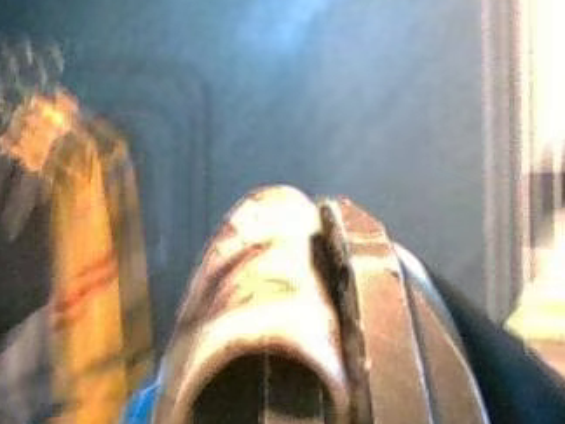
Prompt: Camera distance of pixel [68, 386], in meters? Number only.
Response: 0.934

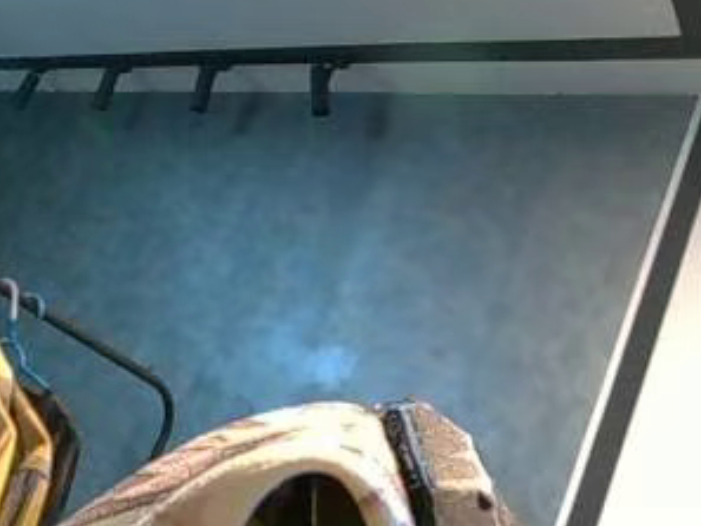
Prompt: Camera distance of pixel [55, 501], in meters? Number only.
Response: 1.010

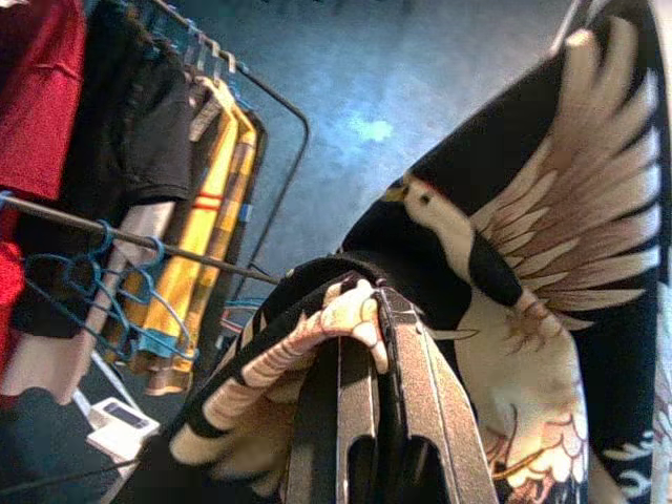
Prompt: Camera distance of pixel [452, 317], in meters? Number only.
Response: 0.122

